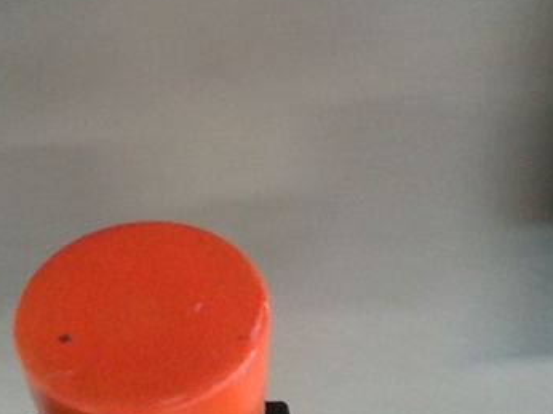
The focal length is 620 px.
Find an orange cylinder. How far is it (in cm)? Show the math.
Location: (144, 322)
Edges: (34, 399), (262, 399)
Size in the image = 262 − 34 = 228 px
Physical size ≈ 4.0 cm
Distance from the camera = focal length × physical size ÷ size in the image = 620 × 4.0 ÷ 228 = 10.9 cm
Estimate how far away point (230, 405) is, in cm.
10.3
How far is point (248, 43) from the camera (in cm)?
17.3
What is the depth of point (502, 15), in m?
0.169
